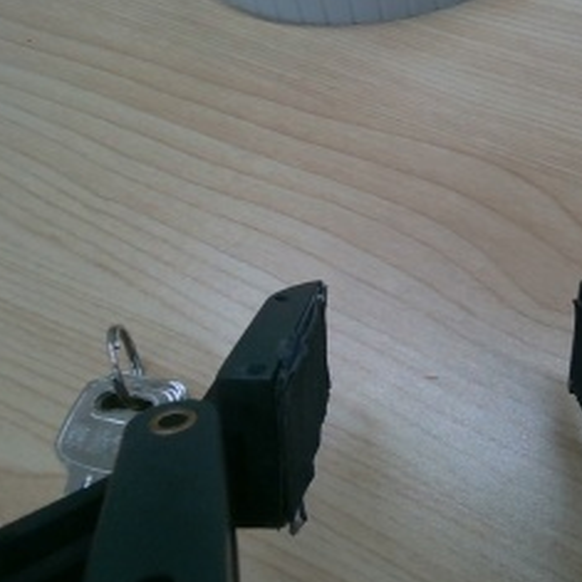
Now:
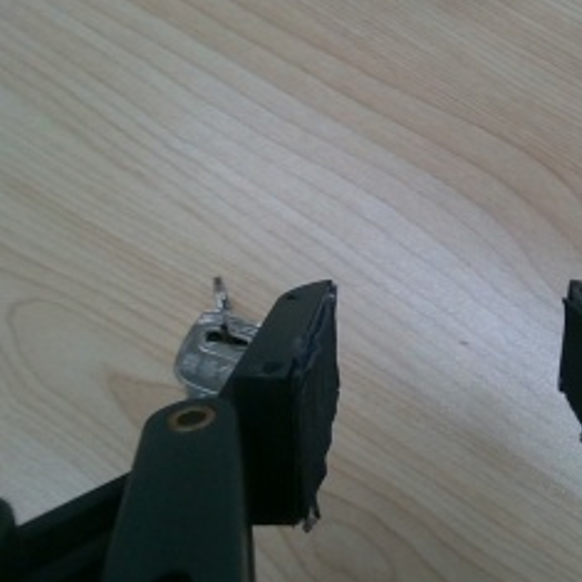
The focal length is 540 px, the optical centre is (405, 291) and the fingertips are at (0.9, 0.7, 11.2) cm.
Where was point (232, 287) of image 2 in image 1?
[145, 345]
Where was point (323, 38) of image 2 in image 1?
[257, 85]
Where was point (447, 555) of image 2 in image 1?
out of view
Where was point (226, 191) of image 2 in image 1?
[149, 243]
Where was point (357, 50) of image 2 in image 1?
[292, 91]
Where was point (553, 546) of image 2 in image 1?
out of view
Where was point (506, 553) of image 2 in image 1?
out of view
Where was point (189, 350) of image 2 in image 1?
[76, 419]
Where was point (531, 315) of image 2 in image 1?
[510, 333]
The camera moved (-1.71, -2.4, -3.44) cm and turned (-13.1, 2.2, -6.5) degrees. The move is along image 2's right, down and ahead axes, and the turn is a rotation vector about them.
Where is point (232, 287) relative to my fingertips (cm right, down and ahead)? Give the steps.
In image 1: (145, 345)
Lens distortion: small
Corrected for the turn = (145, 345) rotated by (13.1, -2.2, 6.5) degrees = (119, 189)
Shift in x = 119 - 232 = -113 px
Pixels from centre = 119 - 405 = -286 px
Depth = (focal length * move right - pixels from centre * move ahead) / shift = (540 * (-1.71) - (-286) * (-3.44)) / (-113) = (-923.4 - 983.84) / (-113) = -1907.24 / (-113) = 16.9 cm
Right of the camera = (x - centre x) * depth / focal length = (232 - 405) * 16.9 / 540 = -5.4 cm
Down from the camera = (y - centre y) * depth / focal length = (287 - 291) * 16.9 / 540 = -0.1 cm
From the fingertips = (right, down, depth) - fingertips = (-5.4, -0.1, 16.9) - (0.9, 0.7, 11.2) = (-6.3, -0.8, 5.7) cm
Is that point where the fingertips would close? no
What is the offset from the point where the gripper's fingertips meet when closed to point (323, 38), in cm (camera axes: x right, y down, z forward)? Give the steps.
In image 1: (257, 85)
Lens distortion: small
Corrected for the turn = (257, 85) rotated by (13.1, -2.2, 6.5) degrees = (249, -96)
Shift in y = -96 - 38 = -134 px
Pixels from centre = -96 - 291 = -387 px
Depth = (focal length * move down - pixels from centre * move ahead) / shift = (540 * (-2.4) - (-387) * (-3.44)) / (-134) = (-1296 - 1331.28) / (-134) = -2627.28 / (-134) = 19.6 cm
Right of the camera = (x - centre x) * depth / focal length = (323 - 405) * 19.6 / 540 = -3.0 cm
Down from the camera = (y - centre y) * depth / focal length = (38 - 291) * 19.6 / 540 = -9.2 cm
From the fingertips = (right, down, depth) - fingertips = (-3.0, -9.2, 19.6) - (0.9, 0.7, 11.2) = (-3.9, -9.9, 8.4) cm
Is that point where the fingertips would close? no
